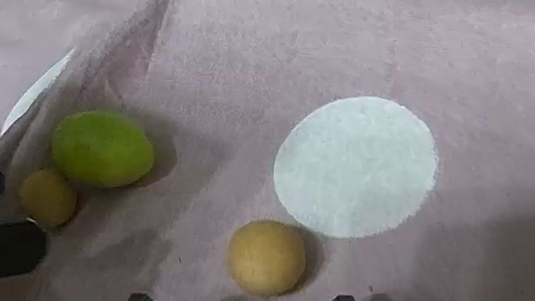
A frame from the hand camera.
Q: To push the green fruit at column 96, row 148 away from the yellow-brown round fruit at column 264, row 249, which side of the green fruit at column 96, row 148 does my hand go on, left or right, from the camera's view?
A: right
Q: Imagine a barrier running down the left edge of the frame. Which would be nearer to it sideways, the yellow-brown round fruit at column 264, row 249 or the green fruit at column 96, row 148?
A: the green fruit
